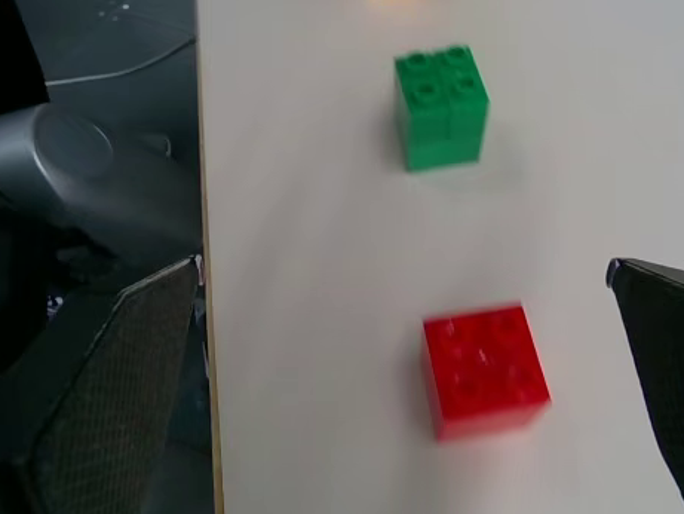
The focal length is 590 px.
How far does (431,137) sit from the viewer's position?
22.2 centimetres

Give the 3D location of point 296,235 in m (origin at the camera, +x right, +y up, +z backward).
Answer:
(-0.018, 0.009, -0.234)

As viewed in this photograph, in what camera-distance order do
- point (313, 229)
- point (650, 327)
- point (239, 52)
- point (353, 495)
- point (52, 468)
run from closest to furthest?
1. point (52, 468)
2. point (650, 327)
3. point (353, 495)
4. point (313, 229)
5. point (239, 52)

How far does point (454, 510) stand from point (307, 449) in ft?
0.166

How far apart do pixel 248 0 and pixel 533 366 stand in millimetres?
242

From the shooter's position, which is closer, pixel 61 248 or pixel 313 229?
pixel 313 229

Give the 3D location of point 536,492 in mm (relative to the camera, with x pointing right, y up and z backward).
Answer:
(62, -75, -185)

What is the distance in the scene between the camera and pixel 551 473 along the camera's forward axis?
18.7 centimetres

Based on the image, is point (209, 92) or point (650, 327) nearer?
point (650, 327)

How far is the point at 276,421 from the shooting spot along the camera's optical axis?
0.657ft

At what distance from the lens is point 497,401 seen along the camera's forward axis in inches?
6.39

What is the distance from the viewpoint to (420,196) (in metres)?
0.237

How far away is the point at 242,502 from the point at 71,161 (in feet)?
0.994

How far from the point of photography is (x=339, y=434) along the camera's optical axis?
19.7 cm

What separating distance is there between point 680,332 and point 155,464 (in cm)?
7.4

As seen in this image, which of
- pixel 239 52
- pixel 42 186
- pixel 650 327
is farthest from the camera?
pixel 42 186

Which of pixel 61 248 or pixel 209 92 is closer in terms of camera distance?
pixel 209 92

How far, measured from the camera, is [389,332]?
0.691 ft

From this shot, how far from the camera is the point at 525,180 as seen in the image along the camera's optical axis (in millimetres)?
236

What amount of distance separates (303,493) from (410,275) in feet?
0.276

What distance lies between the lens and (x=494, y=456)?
190 millimetres

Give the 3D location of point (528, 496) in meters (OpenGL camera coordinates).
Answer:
(0.059, -0.076, -0.185)

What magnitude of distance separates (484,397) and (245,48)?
0.209m
